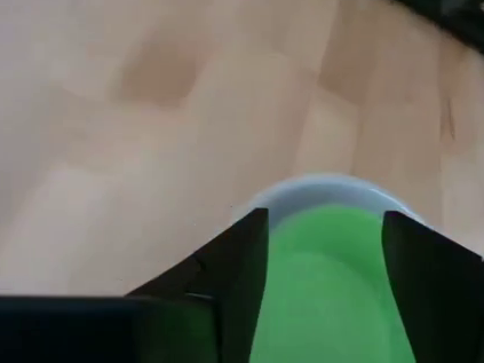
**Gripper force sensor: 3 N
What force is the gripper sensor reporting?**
3 N

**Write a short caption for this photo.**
Gripper over a round green object with a pale rim

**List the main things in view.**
black gripper fingers, round green object with a pale rim, wood-look surface, dark object at the top right edge

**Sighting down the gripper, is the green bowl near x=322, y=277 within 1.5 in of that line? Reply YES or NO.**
NO

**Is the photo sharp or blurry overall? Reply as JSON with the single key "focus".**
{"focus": "blurry"}

